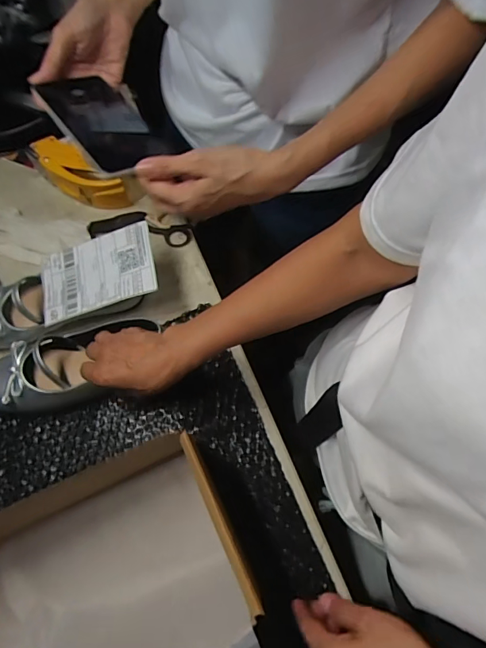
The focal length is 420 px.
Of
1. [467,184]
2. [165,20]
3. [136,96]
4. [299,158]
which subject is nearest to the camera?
[467,184]

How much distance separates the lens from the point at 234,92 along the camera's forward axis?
434mm

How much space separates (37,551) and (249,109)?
0.533m

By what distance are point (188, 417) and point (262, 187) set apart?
29.3 cm

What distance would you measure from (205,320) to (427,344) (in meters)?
0.232

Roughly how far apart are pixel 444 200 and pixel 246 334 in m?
0.208

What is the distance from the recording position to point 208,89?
0.450 metres

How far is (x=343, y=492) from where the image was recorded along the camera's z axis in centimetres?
42.5

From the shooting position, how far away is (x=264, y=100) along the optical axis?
0.385 metres

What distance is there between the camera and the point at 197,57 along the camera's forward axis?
42.6 centimetres

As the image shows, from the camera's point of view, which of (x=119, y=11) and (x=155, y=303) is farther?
(x=155, y=303)

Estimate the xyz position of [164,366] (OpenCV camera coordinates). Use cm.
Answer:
(-7.6, 4.2, 40.5)

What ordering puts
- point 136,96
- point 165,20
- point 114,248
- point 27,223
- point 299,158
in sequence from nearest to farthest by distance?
point 299,158 → point 165,20 → point 114,248 → point 27,223 → point 136,96

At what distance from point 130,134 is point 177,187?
0.082 metres

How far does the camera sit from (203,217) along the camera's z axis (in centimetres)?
38.4

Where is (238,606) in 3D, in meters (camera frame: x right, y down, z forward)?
(-0.005, 0.268, 0.396)

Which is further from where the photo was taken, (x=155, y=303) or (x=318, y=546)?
(x=155, y=303)

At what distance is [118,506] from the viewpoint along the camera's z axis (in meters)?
0.483

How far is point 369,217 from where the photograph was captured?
0.310 metres

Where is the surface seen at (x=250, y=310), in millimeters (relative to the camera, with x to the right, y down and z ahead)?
(7, -12, 381)

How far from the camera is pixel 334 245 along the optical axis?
0.353 metres

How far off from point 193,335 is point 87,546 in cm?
27.6
